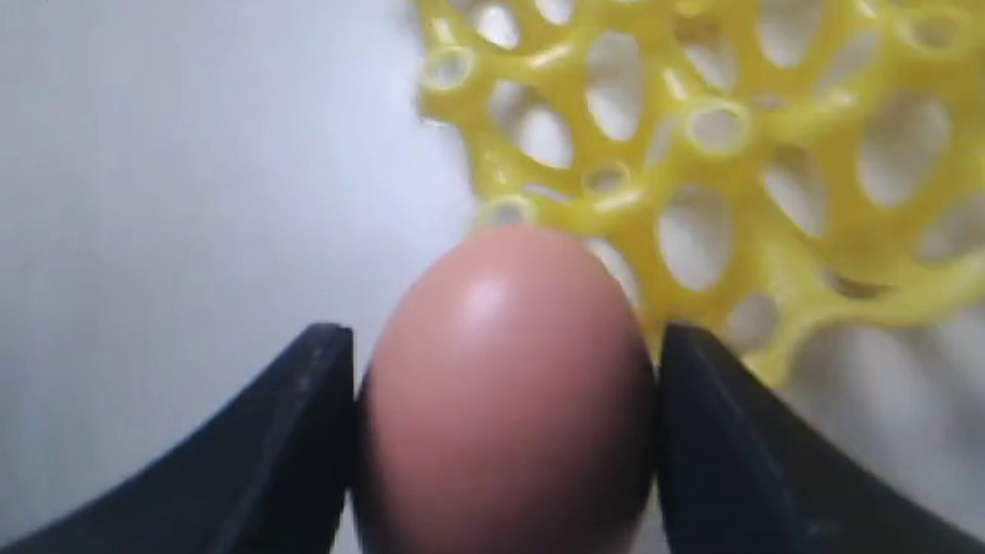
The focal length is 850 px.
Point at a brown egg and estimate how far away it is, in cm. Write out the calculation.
Position in the image: (508, 446)
Opposite edges: (364, 417), (652, 417)
Span in pixels = 652 - 364 = 288 px
Physical span ≈ 3.8 cm
Depth = focal length * physical span / span in pixels = 850 * 3.8 / 288 = 11.2 cm
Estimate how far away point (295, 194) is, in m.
0.263
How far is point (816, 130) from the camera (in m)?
0.192
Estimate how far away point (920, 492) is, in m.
0.181
